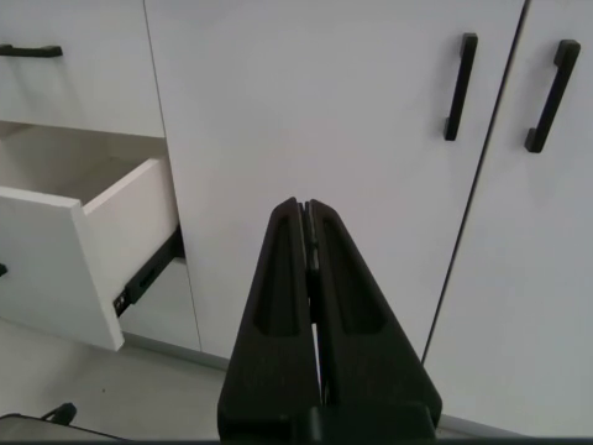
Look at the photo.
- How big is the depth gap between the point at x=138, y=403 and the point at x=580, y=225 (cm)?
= 33.1
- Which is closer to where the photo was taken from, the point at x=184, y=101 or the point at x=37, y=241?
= point at x=37, y=241
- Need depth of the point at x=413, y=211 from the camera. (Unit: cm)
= 51.6
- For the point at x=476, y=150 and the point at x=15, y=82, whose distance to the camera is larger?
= point at x=15, y=82
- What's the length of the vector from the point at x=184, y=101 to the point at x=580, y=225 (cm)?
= 49.2
